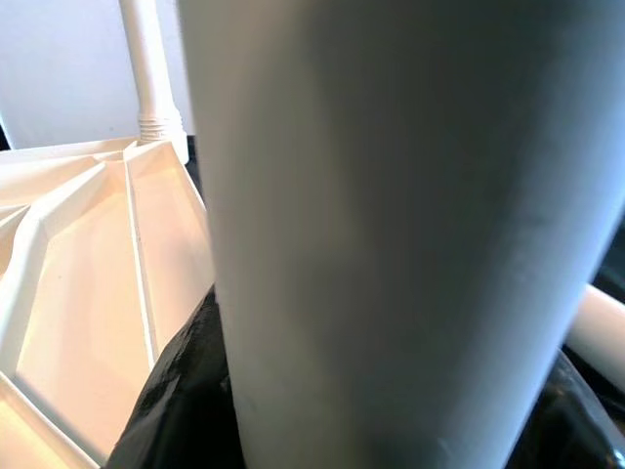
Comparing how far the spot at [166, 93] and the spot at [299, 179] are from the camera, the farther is the spot at [166, 93].
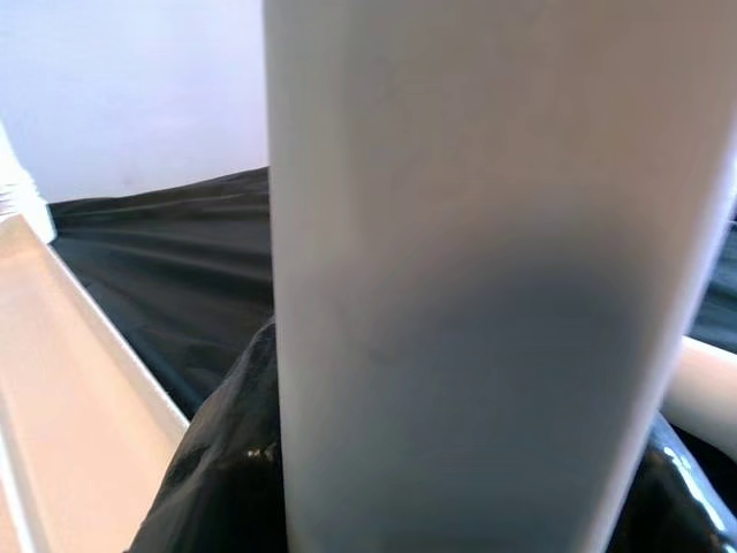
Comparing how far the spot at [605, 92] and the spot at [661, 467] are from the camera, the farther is the spot at [661, 467].
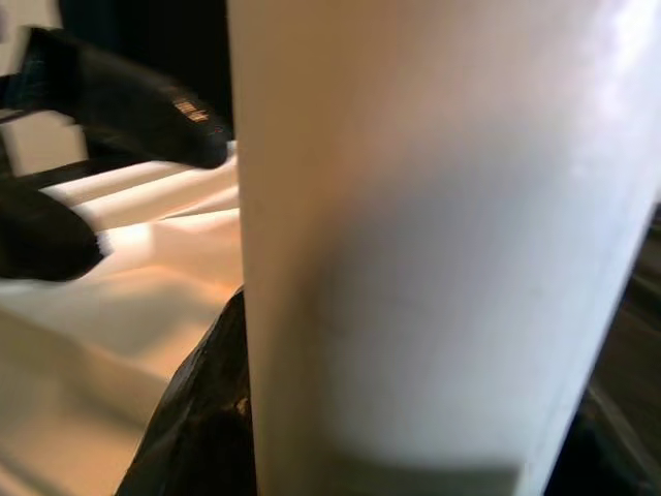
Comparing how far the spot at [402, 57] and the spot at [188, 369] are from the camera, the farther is the spot at [188, 369].
